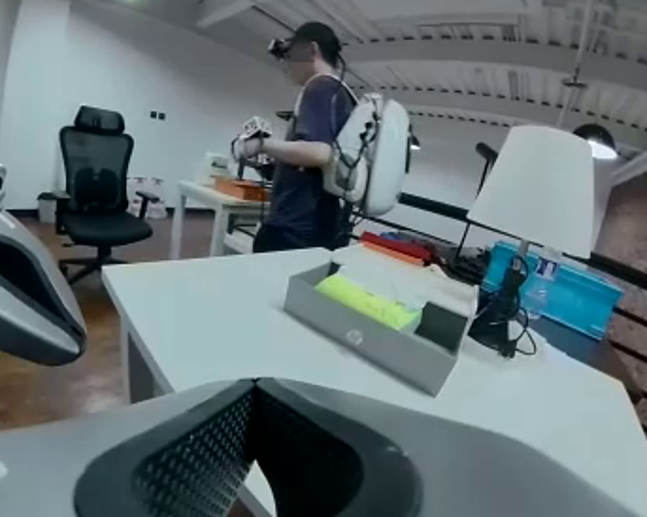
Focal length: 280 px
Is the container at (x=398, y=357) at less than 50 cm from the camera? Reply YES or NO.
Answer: YES.
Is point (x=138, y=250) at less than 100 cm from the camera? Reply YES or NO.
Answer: NO.
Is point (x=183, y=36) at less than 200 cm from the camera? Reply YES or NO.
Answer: NO.
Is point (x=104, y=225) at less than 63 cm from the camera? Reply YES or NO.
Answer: NO.
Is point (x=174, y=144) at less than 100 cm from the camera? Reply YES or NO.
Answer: NO.
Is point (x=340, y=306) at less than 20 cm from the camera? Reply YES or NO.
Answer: NO.
